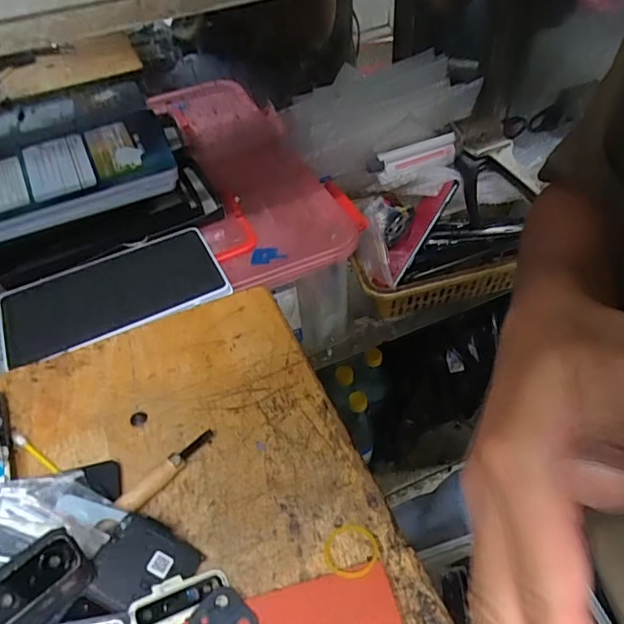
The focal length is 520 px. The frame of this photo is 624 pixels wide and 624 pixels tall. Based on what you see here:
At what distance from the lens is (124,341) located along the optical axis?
0.37 meters

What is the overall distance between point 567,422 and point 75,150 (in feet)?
1.51

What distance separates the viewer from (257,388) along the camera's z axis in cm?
33.9

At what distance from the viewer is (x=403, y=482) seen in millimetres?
874

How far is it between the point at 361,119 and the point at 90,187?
287mm

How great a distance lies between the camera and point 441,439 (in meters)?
0.90

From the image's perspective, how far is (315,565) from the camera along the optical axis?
0.26 m

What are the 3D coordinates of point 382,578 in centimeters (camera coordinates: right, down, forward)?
(3.5, 13.2, 24.6)

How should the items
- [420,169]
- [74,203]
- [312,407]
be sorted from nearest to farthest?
[312,407], [74,203], [420,169]

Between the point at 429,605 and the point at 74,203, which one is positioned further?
the point at 74,203

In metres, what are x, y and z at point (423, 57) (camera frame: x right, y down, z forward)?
(0.126, -0.283, 0.598)

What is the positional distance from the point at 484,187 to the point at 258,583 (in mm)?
509

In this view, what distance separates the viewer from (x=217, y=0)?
10.66 inches

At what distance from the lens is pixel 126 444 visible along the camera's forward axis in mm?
318

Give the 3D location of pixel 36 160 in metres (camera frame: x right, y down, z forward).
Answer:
(-0.236, -0.129, 0.463)

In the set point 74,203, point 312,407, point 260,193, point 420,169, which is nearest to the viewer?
point 312,407

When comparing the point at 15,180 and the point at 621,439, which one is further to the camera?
the point at 15,180

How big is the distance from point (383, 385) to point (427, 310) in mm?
336

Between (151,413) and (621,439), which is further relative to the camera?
(151,413)

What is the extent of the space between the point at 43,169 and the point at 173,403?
25.4 cm

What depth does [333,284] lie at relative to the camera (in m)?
0.52

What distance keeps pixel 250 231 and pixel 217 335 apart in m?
0.15

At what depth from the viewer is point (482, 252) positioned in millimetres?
550
